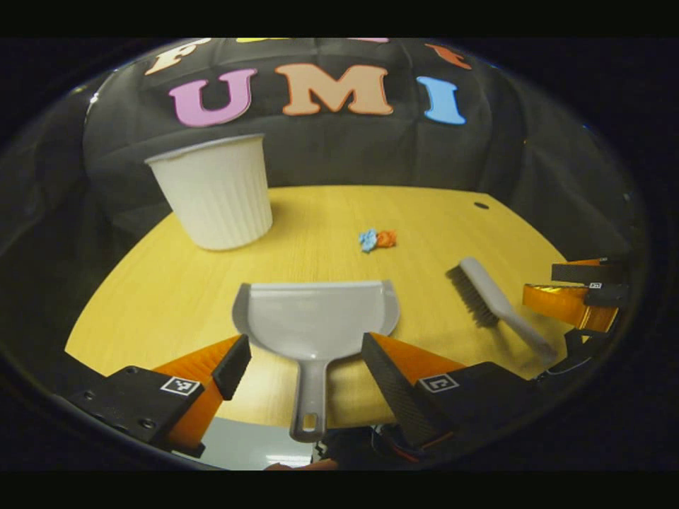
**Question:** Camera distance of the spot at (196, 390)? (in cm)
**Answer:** About 5.9 cm.

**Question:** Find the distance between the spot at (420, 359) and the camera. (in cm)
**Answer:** About 10.2 cm.

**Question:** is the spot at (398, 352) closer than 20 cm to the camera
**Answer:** Yes.

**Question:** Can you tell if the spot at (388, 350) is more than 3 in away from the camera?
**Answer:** Yes.

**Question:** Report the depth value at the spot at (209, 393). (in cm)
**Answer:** About 7.0 cm.

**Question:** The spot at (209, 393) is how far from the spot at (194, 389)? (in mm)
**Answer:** About 16 mm.

